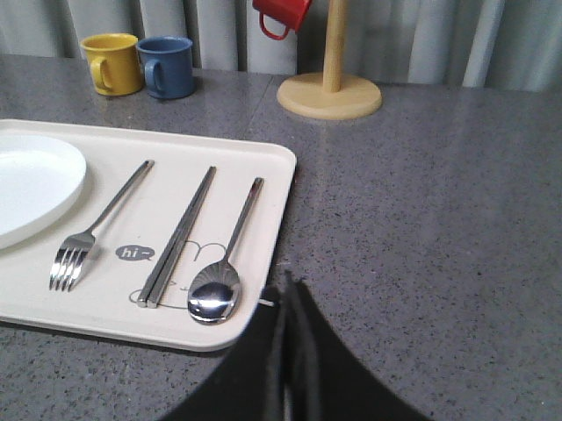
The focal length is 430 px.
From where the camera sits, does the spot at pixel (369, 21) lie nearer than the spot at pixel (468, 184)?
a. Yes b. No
b
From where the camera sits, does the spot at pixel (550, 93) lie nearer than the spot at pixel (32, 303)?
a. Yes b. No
b
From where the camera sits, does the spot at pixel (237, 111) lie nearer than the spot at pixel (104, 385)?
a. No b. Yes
a
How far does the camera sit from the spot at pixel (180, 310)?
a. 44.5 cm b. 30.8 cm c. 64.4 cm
b
